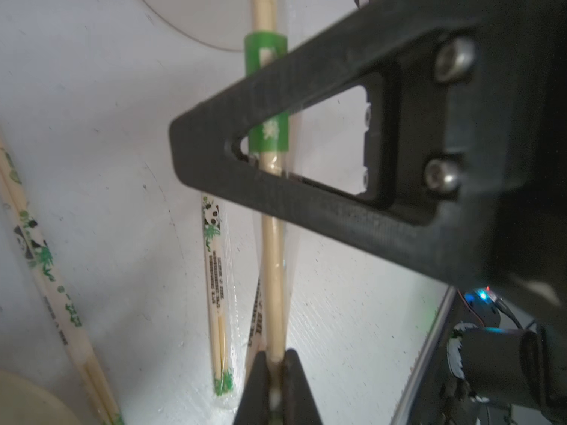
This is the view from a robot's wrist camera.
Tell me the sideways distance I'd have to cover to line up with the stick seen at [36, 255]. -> Approximately 4.9 inches to the left.
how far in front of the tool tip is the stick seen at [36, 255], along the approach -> The stick seen at [36, 255]: 2.1 inches.
